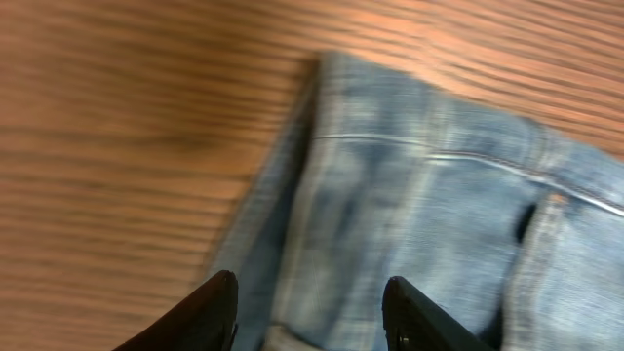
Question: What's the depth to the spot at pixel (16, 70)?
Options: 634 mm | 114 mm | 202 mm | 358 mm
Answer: 114 mm

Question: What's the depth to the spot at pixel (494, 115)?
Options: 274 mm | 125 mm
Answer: 125 mm

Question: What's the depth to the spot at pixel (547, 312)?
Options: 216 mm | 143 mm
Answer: 143 mm

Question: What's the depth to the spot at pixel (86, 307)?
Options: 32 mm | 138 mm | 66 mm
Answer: 138 mm

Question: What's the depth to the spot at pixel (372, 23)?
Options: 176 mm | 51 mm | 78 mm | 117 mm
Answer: 117 mm

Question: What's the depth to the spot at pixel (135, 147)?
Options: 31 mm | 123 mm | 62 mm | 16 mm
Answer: 123 mm

